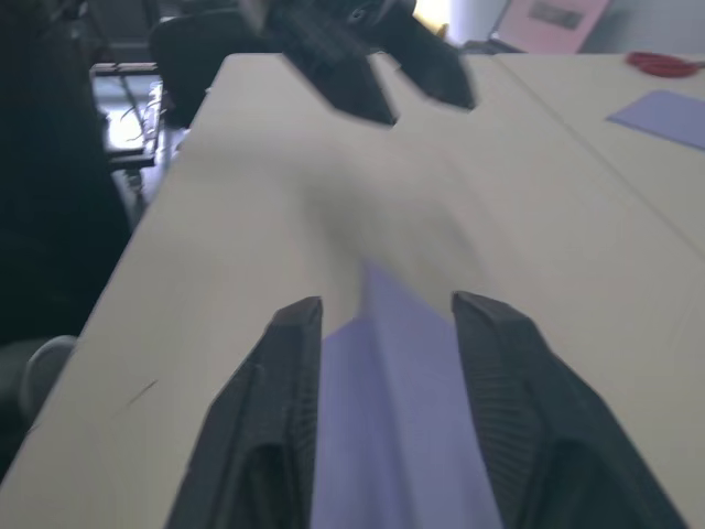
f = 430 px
[request] i need the depth for the spot at pixel (394,434)
Measure in cm. Format: JSON
[reply] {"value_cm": 17.1}
[request] i need the depth for the spot at pixel (23,466)
Measure in cm. Format: JSON
[reply] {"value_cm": 15.7}
[request] i need the depth for the spot at pixel (426,500)
Measure in cm. Format: JSON
[reply] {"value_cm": 15.4}
[request] i need the depth for the spot at pixel (342,201)
Measure in cm. Format: JSON
[reply] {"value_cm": 29.5}
